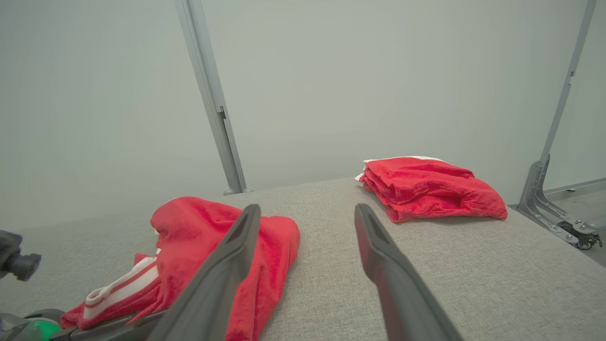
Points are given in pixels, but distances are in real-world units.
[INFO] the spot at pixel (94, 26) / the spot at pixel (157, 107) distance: 23 centimeters
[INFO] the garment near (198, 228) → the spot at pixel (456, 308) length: 26 centimeters
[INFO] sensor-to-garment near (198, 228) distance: 25 centimeters
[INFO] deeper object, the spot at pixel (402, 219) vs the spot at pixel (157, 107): the spot at pixel (157, 107)
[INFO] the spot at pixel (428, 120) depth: 70 centimeters
